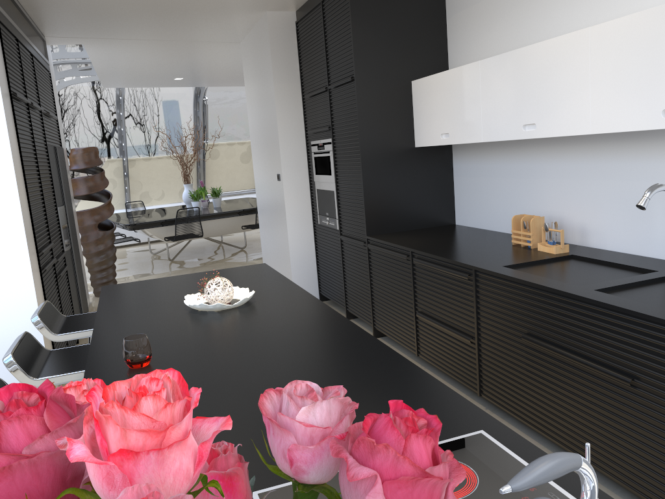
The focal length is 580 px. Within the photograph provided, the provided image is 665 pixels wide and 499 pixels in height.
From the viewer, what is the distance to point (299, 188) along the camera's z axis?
5816 mm

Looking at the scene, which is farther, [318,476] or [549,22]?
[549,22]

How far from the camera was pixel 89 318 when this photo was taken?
3190mm

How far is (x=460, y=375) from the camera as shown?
3491 millimetres

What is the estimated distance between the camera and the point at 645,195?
2574 mm

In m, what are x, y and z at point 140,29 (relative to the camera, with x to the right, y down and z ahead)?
(-1.93, -2.21, 5.79)

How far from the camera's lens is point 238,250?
9.90 metres

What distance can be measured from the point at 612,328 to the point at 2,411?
7.90 feet

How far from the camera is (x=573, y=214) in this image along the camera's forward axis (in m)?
3.55

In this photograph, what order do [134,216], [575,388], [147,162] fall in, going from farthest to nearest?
[147,162] → [134,216] → [575,388]

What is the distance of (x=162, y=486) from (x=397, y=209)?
448 cm

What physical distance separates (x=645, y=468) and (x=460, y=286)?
138 centimetres

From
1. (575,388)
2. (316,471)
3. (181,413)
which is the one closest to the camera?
(181,413)

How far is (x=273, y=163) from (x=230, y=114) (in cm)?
679

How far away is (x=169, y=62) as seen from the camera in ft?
25.6

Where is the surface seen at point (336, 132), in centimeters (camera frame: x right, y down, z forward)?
(4, -101, 495)

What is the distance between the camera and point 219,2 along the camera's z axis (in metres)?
5.03

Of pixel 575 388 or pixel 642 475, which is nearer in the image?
pixel 642 475

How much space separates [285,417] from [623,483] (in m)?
2.53

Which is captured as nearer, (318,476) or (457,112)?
(318,476)

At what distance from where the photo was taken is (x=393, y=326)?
4.34 metres

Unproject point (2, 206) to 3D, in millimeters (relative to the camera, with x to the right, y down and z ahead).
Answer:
(-2081, -273, 3637)

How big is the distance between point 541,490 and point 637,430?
4.59 feet
